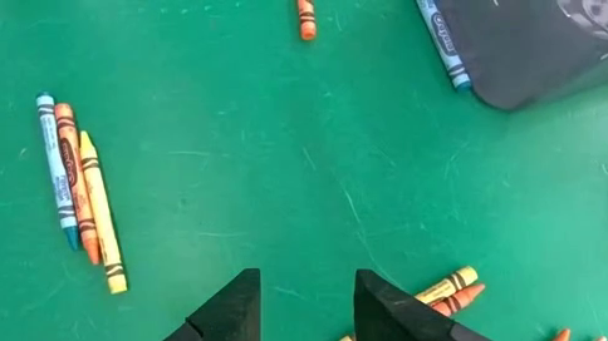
Please say which is closer to the gripper's fingertips: the orange crayon located at (65, 117) or the yellow crayon located at (109, 250).

the yellow crayon

When the blue crayon located at (45, 102) is moved to the yellow crayon located at (109, 250), is the motion up or down in the image?

down

Assuming the camera doesn't move, which way should the blue crayon located at (45, 102) be pushed sideways so it sits in the horizontal centre of the image?

right

